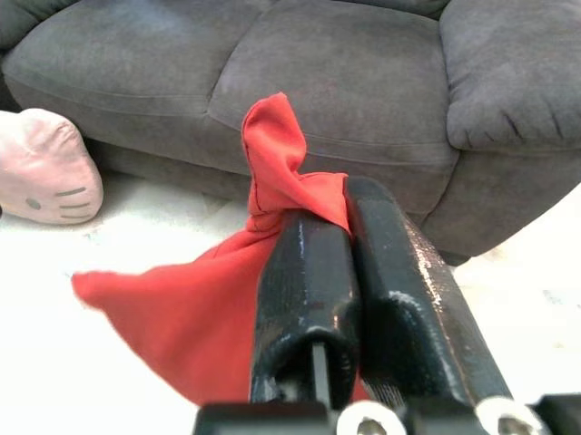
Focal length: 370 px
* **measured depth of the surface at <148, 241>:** 1.01 metres
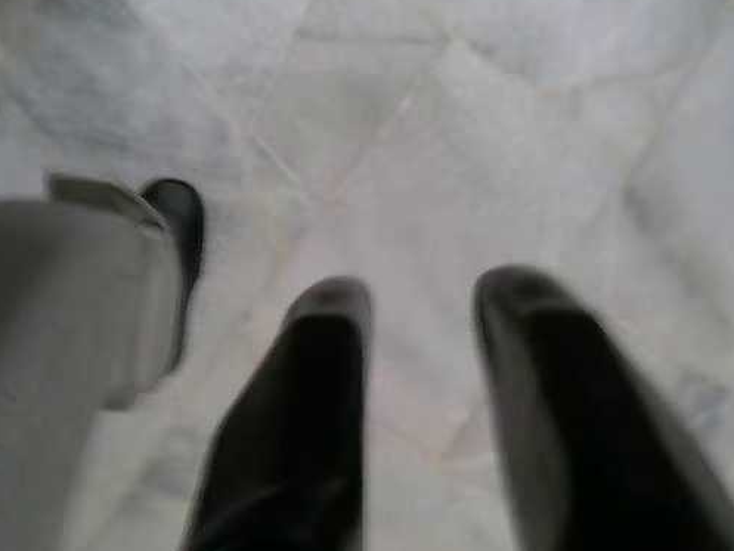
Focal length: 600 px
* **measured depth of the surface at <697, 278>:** 0.74 metres
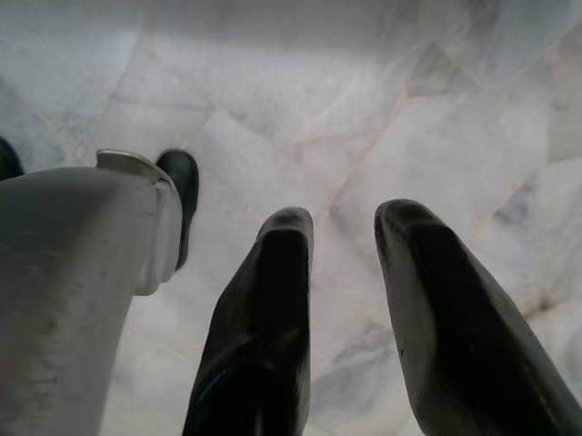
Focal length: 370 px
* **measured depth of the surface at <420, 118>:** 0.67 metres
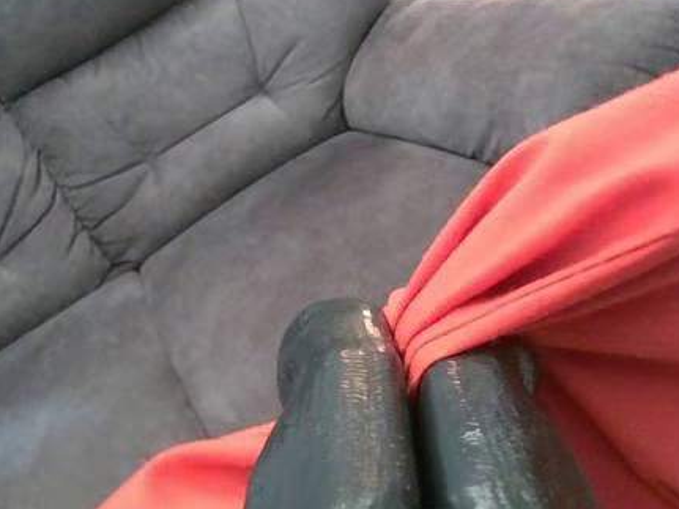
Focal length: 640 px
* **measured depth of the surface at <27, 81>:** 1.04 metres
